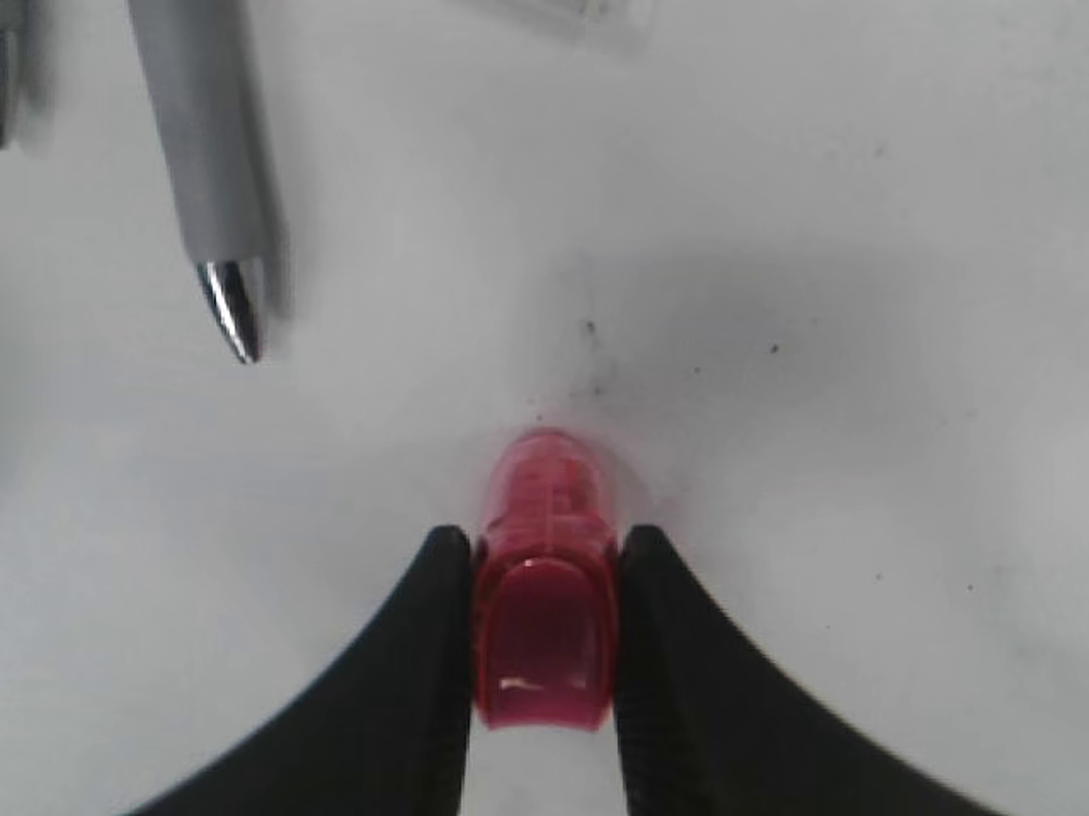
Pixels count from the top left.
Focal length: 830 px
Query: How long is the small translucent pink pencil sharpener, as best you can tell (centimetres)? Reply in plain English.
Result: About 4.3cm.
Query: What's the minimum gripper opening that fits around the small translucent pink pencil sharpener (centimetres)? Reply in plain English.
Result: Roughly 1.7cm.
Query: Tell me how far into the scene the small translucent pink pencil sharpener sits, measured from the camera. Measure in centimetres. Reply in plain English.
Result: It's about 10.2cm away.
